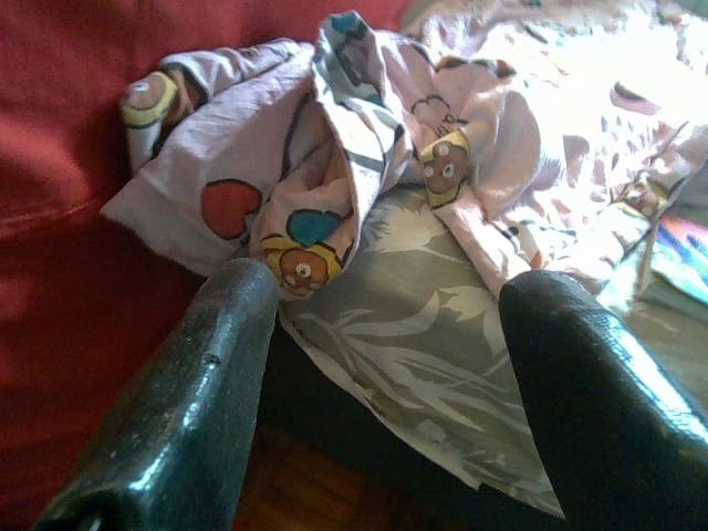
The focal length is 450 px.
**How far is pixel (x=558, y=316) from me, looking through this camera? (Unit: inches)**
3.1 in

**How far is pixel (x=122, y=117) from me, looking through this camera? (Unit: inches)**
15.0 in

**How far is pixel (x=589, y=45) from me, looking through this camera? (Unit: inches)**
35.7 in

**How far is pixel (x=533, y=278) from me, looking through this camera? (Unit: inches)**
3.8 in

